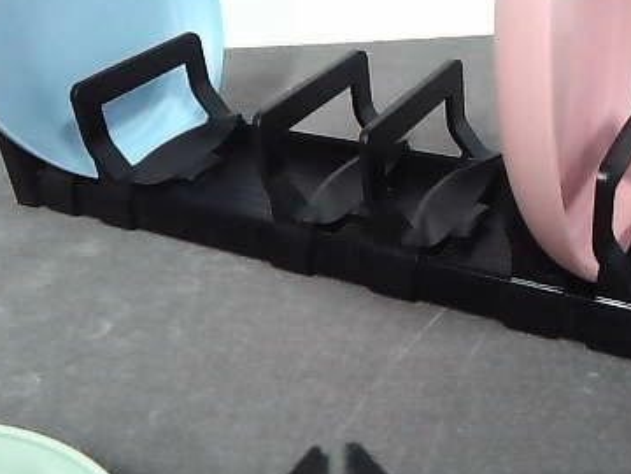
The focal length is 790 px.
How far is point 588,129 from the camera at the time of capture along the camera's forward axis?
0.373 metres

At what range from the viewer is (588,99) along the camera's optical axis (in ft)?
1.221

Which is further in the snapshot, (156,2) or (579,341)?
(156,2)

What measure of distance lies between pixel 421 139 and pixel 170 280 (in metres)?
0.205

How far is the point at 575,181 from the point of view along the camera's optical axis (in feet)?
1.134

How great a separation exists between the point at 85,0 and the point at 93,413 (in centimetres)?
27.0

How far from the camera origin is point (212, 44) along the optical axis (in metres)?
0.533

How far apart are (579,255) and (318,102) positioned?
0.166 m

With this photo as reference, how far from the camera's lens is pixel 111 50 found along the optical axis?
49.2 centimetres

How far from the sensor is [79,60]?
1.560ft

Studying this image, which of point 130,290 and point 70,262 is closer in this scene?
point 130,290

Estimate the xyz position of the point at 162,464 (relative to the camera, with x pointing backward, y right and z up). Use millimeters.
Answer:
(-289, -56, -84)

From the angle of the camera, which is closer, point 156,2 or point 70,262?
point 70,262

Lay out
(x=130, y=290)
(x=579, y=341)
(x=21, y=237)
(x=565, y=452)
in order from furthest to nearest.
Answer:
(x=21, y=237), (x=130, y=290), (x=579, y=341), (x=565, y=452)

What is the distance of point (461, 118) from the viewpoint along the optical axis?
42.8cm

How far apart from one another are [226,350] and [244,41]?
17.61 inches

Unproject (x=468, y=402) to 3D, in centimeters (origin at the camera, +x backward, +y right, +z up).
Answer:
(-30.2, 5.9, -6.4)

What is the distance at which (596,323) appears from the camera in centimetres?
31.7

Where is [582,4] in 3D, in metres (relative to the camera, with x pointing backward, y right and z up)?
(-0.351, 0.117, 0.101)

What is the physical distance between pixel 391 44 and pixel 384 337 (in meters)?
0.415

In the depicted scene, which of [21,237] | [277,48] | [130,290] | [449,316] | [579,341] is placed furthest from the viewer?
[277,48]

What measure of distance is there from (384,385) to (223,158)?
23.1 cm

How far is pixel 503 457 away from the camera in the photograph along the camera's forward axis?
276 mm
